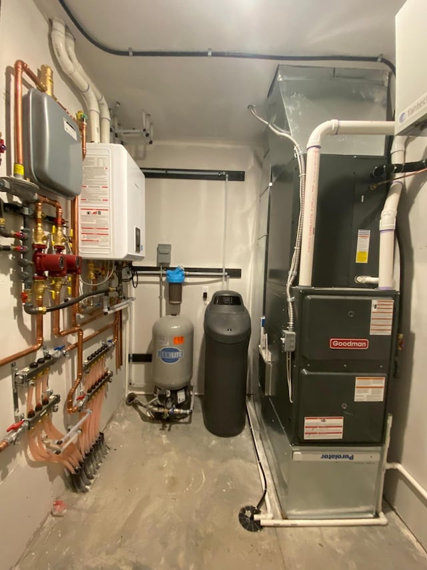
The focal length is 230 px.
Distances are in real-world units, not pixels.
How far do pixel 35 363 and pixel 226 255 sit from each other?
181 centimetres

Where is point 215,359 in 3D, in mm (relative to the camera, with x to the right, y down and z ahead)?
(13, 604, 1875)

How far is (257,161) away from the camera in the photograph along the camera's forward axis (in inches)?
93.7

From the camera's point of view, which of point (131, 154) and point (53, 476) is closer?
point (53, 476)

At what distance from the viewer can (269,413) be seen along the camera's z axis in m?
1.73

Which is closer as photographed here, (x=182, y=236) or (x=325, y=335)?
(x=325, y=335)

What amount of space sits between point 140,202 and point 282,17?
133cm

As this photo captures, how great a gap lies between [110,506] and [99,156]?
207 centimetres

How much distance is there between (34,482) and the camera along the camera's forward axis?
1158mm

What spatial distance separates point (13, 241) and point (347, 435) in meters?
1.93

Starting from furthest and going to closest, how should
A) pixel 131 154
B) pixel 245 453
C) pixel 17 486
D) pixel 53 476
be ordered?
pixel 131 154 → pixel 245 453 → pixel 53 476 → pixel 17 486

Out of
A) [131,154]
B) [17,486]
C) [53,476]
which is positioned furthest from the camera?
[131,154]

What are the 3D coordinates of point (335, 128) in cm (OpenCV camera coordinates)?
(63, -81, 120)

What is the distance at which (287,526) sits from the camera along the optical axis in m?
1.25

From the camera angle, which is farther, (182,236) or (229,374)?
(182,236)

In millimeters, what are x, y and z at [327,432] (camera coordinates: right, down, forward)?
(625, 806, 1268)

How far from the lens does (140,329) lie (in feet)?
8.19

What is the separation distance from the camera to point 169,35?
1315 millimetres

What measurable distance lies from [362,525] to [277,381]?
0.83 meters

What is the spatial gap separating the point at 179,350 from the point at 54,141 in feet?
5.33

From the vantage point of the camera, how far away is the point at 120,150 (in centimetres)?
145

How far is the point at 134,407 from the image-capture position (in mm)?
2287

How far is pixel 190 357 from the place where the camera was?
213 cm
